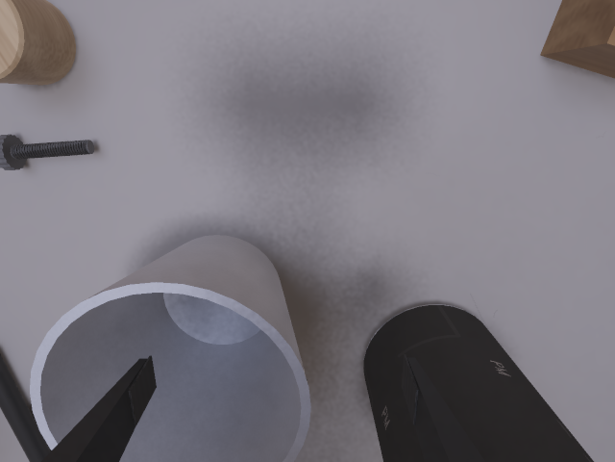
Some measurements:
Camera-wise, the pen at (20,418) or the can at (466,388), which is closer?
can
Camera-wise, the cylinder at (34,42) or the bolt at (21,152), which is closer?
cylinder
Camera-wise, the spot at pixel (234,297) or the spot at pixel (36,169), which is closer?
spot at pixel (234,297)
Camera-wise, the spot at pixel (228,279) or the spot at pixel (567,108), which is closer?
spot at pixel (228,279)
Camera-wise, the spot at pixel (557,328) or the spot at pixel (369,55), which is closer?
spot at pixel (369,55)
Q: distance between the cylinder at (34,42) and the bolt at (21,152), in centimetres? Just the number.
4.9
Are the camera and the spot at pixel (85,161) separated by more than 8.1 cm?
yes
